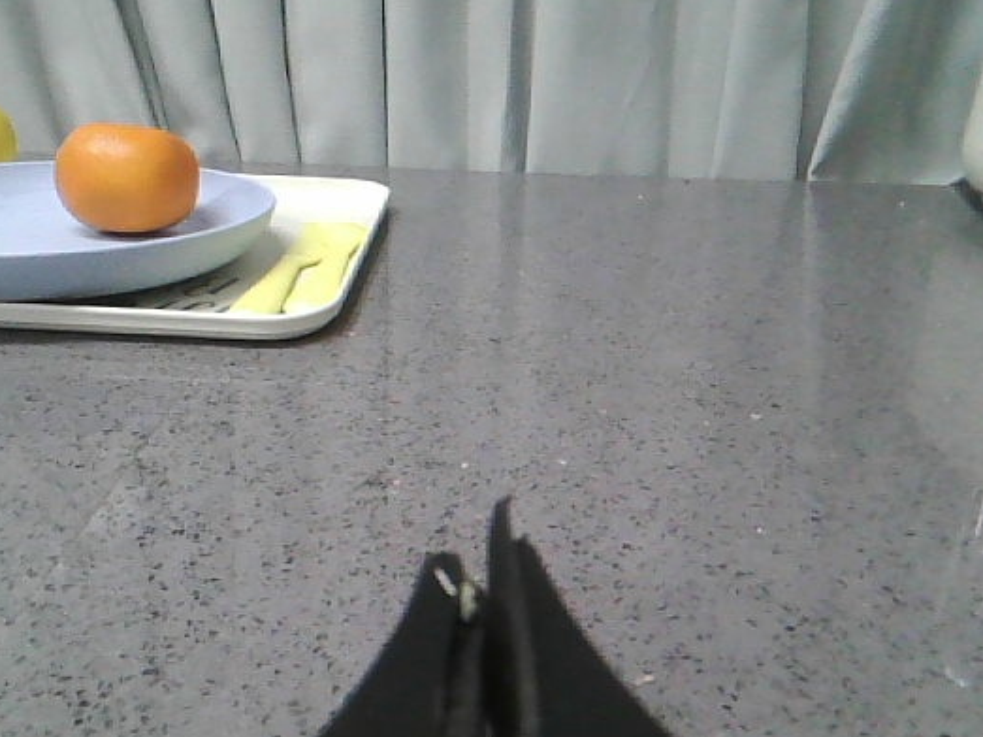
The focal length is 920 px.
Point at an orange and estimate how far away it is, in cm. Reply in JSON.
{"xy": [125, 176], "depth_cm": 48.2}
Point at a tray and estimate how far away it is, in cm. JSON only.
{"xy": [189, 308], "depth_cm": 44.2}
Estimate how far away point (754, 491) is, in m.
0.31
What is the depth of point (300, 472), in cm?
31.3
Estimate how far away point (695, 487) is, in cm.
31.2
